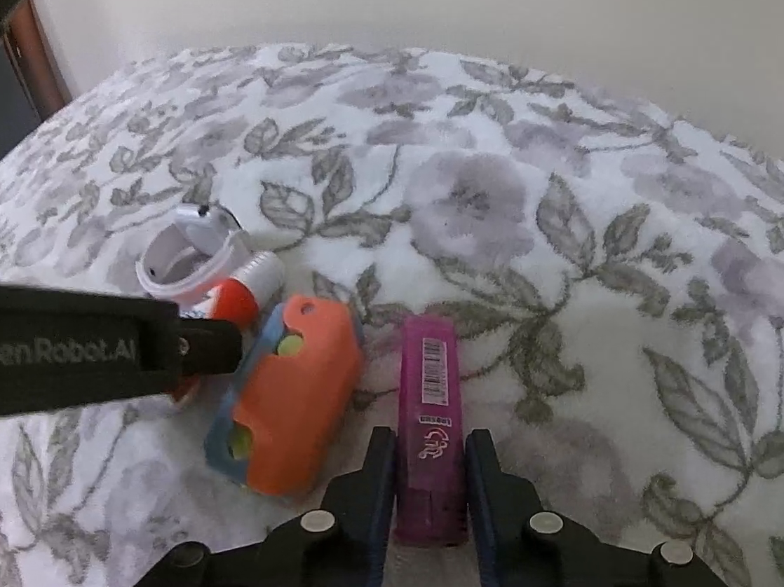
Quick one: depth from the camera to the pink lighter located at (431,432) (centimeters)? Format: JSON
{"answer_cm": 12.3}
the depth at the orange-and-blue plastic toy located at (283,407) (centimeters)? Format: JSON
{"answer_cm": 12.8}
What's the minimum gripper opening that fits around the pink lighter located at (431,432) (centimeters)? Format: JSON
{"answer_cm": 1.9}
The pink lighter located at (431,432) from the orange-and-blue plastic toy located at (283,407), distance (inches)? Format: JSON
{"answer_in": 1.8}
